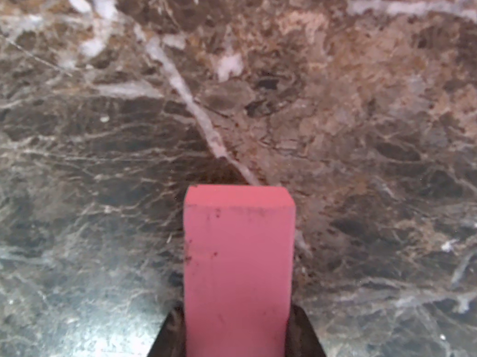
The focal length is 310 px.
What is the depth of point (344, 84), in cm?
10.0
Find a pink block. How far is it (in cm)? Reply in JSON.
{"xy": [237, 219], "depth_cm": 8.2}
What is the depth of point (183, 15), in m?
0.10
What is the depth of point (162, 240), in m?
0.10
